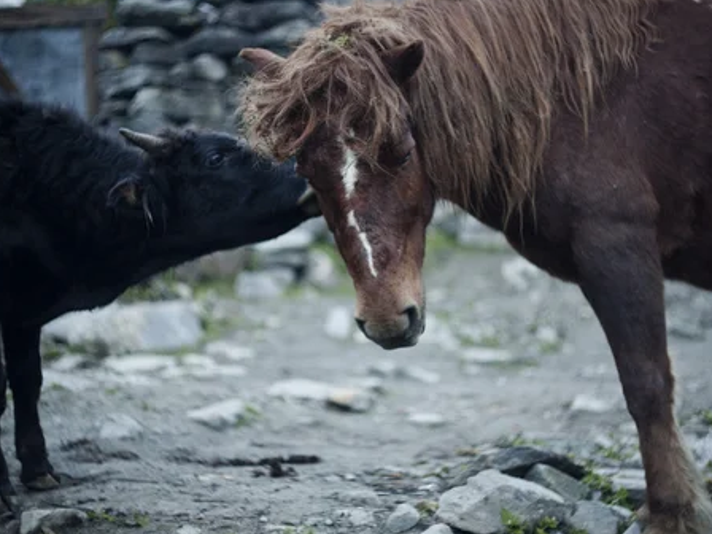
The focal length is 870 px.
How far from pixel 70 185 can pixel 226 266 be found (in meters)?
5.83

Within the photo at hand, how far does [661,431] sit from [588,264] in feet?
2.40

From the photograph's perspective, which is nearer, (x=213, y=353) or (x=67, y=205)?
(x=67, y=205)

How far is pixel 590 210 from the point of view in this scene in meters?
3.45

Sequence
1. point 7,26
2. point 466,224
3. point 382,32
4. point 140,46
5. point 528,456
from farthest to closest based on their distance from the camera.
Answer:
1. point 466,224
2. point 140,46
3. point 7,26
4. point 528,456
5. point 382,32

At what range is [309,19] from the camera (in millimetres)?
10693

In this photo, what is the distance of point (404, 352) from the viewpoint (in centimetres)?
856

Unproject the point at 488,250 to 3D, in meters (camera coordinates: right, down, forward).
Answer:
(1.78, -0.22, 11.74)

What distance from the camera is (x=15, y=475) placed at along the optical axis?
4.48m

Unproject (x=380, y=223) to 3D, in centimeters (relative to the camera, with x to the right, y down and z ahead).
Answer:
(9, -16, 327)

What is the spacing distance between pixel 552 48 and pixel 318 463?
258cm

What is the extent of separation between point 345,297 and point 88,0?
436 centimetres

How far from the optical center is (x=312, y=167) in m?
3.33

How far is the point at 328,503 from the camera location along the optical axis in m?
4.07

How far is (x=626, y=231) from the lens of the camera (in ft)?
11.3

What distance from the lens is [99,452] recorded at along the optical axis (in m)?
4.84

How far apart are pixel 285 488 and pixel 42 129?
2229 millimetres

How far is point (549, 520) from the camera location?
12.3ft

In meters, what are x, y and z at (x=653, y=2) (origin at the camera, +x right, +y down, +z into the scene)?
(1.29, -1.15, 3.79)

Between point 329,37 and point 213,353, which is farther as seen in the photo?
point 213,353

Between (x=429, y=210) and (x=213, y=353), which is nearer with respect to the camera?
(x=429, y=210)

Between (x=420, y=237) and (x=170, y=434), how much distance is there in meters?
2.54

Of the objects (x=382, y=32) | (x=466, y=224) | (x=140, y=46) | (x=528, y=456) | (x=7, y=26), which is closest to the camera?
(x=382, y=32)
